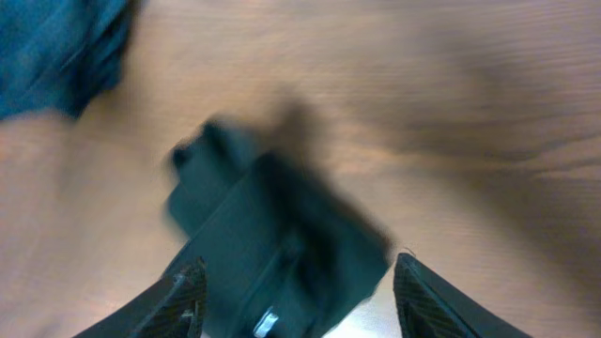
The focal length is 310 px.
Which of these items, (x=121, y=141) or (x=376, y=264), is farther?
(x=121, y=141)

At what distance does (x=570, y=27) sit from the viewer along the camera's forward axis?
0.981ft

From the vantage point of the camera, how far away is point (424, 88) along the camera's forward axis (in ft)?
1.039

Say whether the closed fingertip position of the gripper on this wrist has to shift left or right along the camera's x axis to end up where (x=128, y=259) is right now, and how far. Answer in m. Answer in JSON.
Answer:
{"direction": "left", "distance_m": 0.193}

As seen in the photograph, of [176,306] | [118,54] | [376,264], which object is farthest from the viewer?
[118,54]

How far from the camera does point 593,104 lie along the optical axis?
279 millimetres

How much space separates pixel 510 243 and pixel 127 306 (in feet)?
1.000

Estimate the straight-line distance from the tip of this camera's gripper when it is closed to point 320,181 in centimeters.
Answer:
22.5

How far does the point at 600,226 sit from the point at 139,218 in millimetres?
451

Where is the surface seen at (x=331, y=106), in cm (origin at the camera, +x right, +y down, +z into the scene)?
(3.8, -6.7, 33.5)

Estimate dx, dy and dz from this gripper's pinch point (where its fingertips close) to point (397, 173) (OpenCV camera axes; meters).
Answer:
(0.099, -0.029, 0.208)

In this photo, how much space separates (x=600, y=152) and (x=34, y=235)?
0.620 meters

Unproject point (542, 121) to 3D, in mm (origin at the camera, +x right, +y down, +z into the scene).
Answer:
(231, -43, 284)

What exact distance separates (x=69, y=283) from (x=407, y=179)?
399 millimetres

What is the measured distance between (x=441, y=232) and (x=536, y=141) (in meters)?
0.123

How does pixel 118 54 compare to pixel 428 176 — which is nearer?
pixel 428 176

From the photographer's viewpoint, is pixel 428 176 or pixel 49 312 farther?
pixel 49 312

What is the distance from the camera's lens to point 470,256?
0.890 ft

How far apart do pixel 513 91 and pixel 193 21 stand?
1.278 feet

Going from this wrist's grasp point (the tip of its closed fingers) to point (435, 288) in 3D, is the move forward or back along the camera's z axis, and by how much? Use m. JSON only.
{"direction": "back", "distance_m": 0.024}

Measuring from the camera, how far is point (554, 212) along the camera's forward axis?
265 mm

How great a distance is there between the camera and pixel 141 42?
421 mm

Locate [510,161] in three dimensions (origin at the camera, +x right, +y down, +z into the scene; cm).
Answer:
(19.9, -0.6, 28.3)

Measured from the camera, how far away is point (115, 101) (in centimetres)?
40.5

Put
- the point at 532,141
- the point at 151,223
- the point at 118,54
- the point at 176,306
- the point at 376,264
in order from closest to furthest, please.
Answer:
the point at 176,306, the point at 376,264, the point at 532,141, the point at 151,223, the point at 118,54

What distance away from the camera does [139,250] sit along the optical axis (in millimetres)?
344

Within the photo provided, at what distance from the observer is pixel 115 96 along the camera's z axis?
1.337 ft
